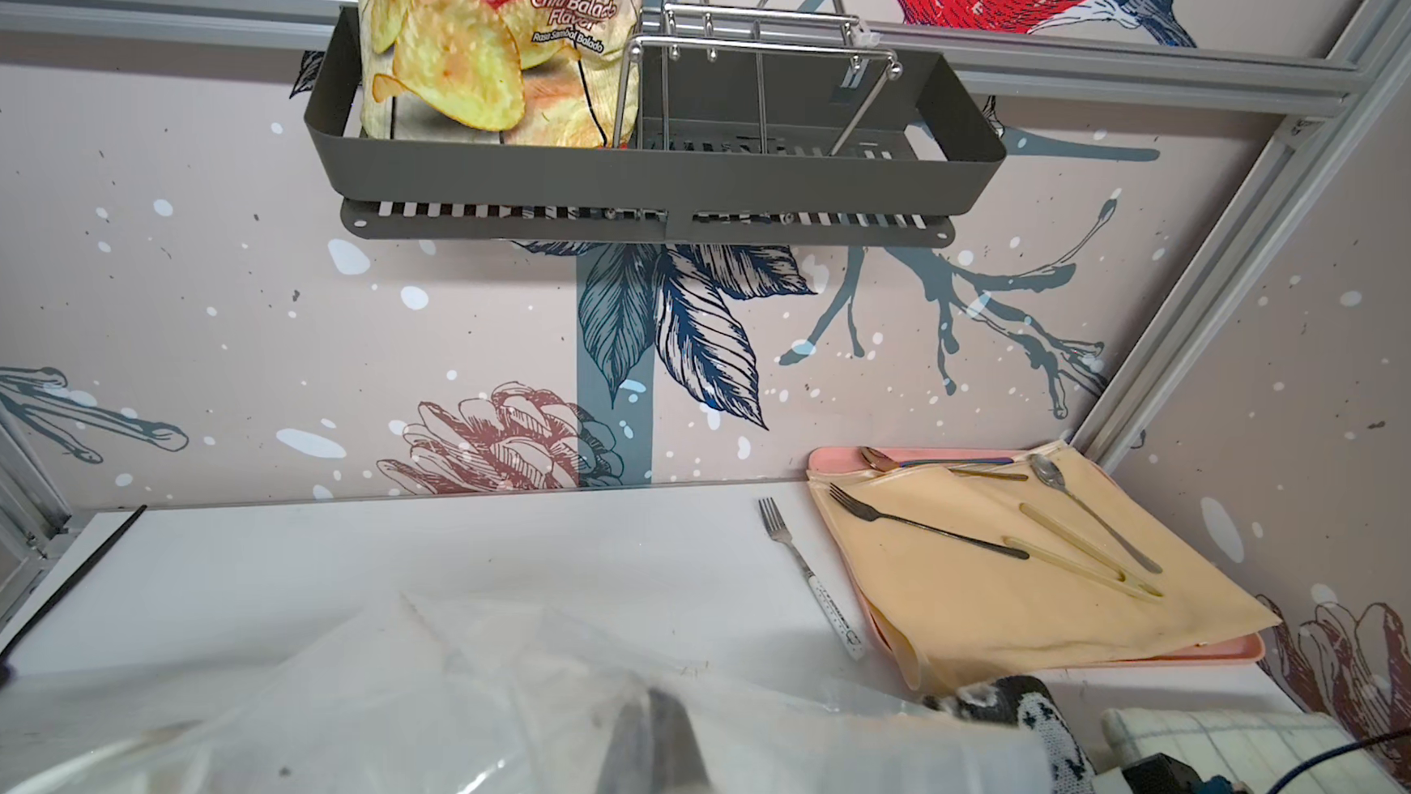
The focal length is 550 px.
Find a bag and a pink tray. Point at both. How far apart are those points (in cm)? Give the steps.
Bag: at (496, 27), depth ≈ 27.6 cm
Pink tray: at (830, 459), depth ≈ 66.8 cm
Offset in the image plane ≈ 38.1 cm
Depth offset = 66.8 − 27.6 = 39.2 cm
Straight-line distance = √(offset in the image plane² + depth offset²) = √(38.1² + 39.2²) = 54.7 cm
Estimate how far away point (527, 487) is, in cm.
64.0
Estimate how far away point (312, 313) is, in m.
0.51
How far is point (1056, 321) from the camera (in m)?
0.63
